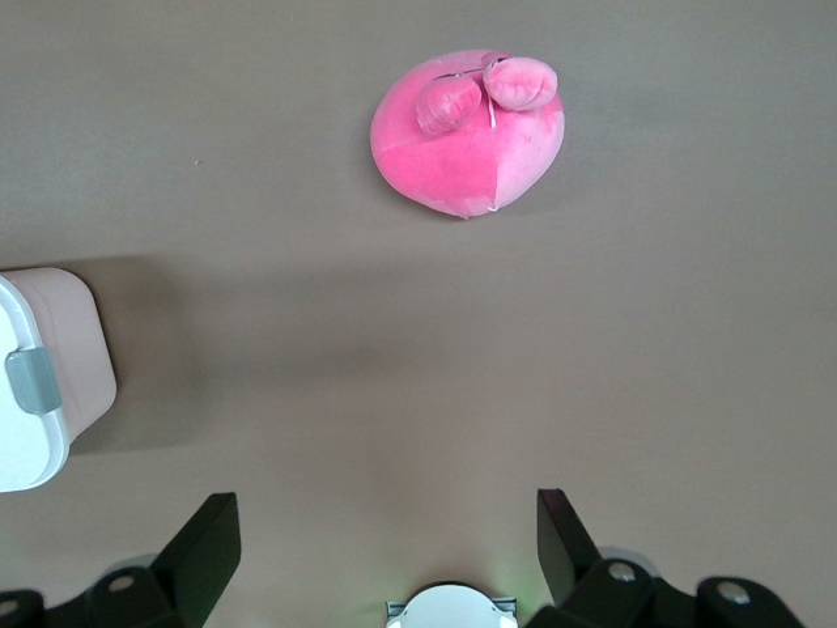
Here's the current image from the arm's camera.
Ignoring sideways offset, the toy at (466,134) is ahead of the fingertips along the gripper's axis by 27.9 cm.
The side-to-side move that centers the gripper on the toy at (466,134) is 5.0 cm right.
